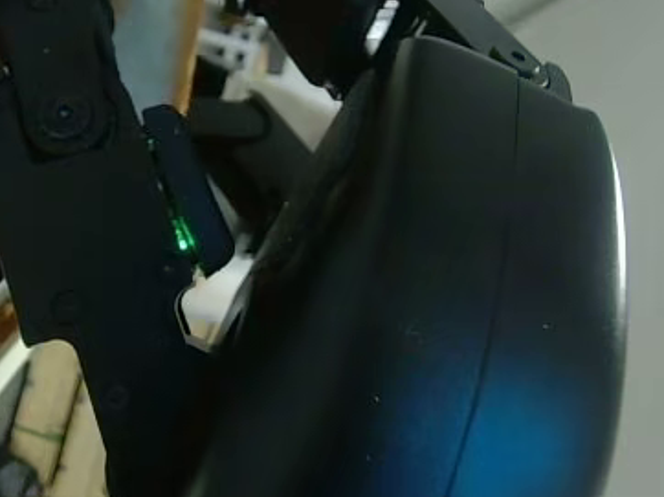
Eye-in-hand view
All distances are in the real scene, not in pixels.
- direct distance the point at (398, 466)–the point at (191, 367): 2.7cm
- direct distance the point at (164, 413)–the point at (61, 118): 4.1cm
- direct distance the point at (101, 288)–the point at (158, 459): 2.2cm
